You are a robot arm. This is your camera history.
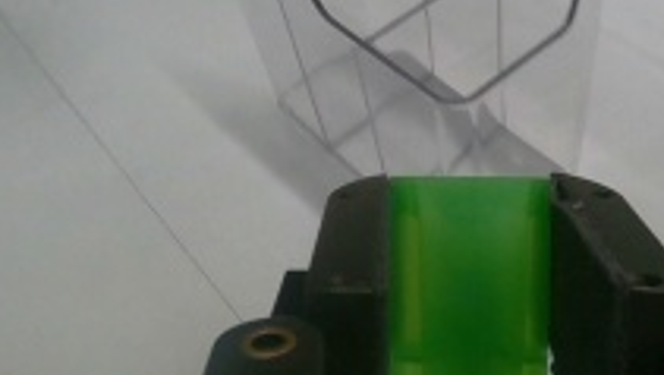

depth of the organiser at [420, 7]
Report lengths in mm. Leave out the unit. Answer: 264
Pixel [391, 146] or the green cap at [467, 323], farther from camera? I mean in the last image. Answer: pixel [391, 146]
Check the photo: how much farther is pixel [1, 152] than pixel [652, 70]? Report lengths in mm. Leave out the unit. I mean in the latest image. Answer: 50
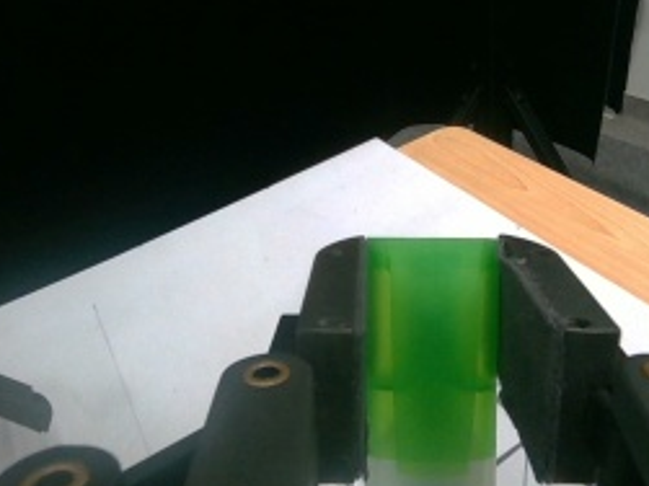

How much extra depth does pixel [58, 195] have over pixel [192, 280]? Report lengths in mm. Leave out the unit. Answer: 532
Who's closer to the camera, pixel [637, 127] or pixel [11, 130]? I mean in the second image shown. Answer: pixel [11, 130]
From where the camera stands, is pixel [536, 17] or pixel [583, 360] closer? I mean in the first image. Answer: pixel [583, 360]
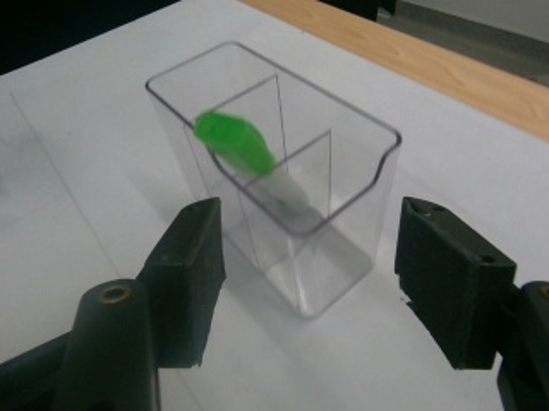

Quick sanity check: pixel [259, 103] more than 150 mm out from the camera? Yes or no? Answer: yes
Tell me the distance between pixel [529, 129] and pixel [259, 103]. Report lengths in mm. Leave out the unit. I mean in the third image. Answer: 249
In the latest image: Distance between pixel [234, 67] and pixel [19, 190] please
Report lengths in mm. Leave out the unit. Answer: 214
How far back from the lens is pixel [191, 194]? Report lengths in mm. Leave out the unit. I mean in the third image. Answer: 268
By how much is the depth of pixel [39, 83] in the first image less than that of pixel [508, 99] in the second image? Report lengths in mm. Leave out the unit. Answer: 1023
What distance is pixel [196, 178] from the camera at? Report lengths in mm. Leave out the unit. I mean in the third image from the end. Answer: 293
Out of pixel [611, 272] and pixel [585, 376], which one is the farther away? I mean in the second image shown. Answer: pixel [611, 272]
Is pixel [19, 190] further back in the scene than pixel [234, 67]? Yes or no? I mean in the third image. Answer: yes
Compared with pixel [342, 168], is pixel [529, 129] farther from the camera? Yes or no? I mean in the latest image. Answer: yes
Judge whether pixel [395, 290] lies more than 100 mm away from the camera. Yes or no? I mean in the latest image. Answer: yes
